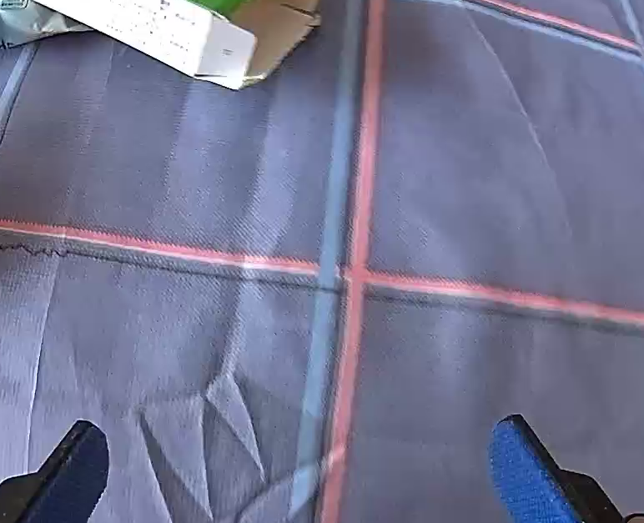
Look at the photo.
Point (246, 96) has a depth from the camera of 21.5 centimeters.
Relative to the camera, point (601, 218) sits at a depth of 21.1 centimeters.
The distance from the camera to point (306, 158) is 20.8 centimeters.
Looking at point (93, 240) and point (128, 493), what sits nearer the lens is point (128, 493).
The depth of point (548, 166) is 21.6 centimeters.
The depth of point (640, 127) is 22.8 centimeters.
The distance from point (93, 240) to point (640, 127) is 27.0 centimeters.
